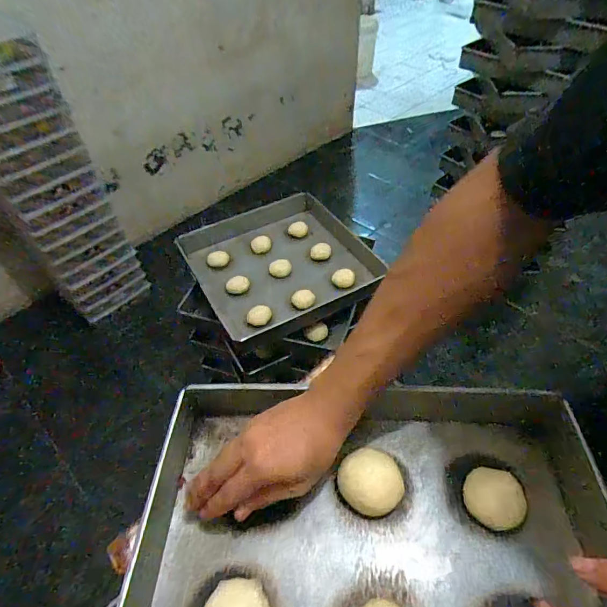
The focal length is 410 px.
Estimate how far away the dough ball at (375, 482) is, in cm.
41.5
